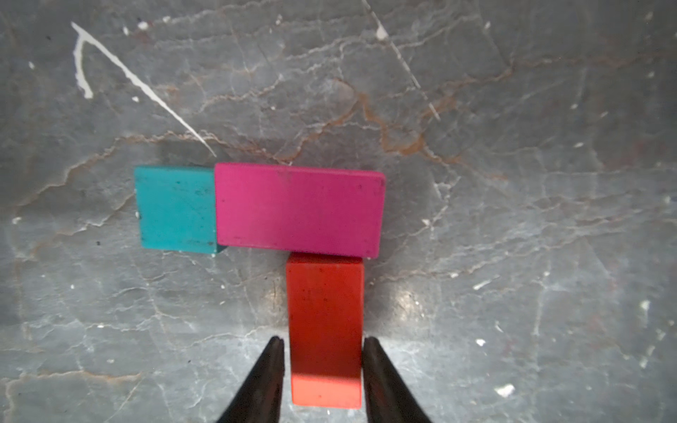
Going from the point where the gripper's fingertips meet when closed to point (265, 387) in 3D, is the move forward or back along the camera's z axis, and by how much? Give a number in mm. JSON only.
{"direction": "back", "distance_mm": 22}

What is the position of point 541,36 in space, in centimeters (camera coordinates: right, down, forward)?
(7.5, -5.7, 8.3)

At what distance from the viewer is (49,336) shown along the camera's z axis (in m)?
0.12

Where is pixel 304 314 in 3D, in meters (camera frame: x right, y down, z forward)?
(-0.009, 0.036, 0.090)

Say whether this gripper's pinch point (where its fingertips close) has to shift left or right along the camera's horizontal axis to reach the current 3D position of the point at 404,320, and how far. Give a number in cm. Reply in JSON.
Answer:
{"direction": "right", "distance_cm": 3.4}

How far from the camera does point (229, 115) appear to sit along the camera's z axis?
9.4 centimetres

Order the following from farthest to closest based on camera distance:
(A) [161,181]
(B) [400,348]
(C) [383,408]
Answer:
(B) [400,348]
(A) [161,181]
(C) [383,408]

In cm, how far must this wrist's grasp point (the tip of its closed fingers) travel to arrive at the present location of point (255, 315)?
3.8

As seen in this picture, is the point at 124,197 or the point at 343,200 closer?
the point at 343,200

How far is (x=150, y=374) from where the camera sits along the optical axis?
0.398ft

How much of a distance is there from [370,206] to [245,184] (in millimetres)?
45

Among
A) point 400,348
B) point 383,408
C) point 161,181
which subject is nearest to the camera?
point 383,408

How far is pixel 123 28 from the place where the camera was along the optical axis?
0.297 ft

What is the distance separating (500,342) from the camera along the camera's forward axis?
0.11 metres

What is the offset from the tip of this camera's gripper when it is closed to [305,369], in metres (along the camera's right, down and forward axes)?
(-0.010, 0.008, -0.001)

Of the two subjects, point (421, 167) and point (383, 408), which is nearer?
point (383, 408)

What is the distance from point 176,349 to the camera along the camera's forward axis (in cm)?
11.7

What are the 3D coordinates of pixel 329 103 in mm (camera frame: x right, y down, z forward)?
(0, -39, 91)

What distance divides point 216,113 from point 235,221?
42mm

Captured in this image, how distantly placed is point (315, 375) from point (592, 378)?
0.13m

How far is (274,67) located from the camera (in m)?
0.09

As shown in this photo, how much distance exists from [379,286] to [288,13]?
10.6 centimetres

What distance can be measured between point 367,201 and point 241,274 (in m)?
0.07

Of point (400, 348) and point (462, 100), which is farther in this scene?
point (400, 348)

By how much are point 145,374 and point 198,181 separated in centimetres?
10.6

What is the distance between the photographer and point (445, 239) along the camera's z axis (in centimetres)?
9.9

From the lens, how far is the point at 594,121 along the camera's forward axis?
0.09 metres
